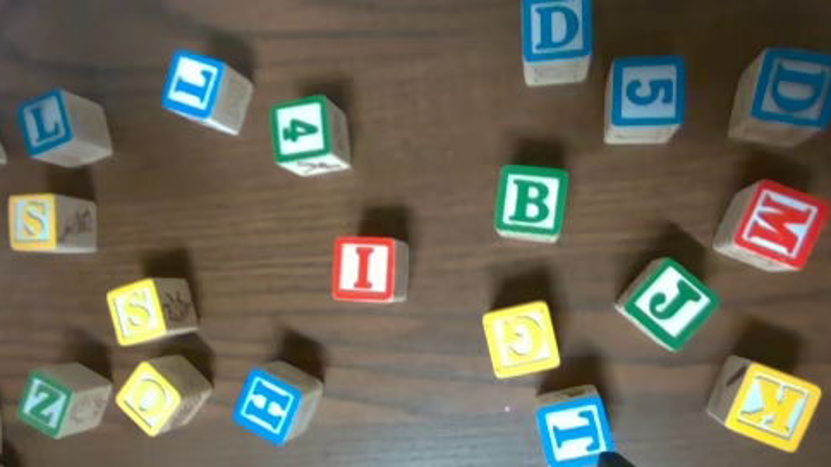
Within the frame, could more equal-width items be lined up side by side to the left of the green-edged cube at [667, 301] than to its right? Format: JSON
Answer: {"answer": "yes"}
The gripper is over the green-edged cube at [667, 301] and must go to the yellow-faced cube at [522, 342]. Which way across the image should it move, right or left? Format: JSON
Answer: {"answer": "left"}
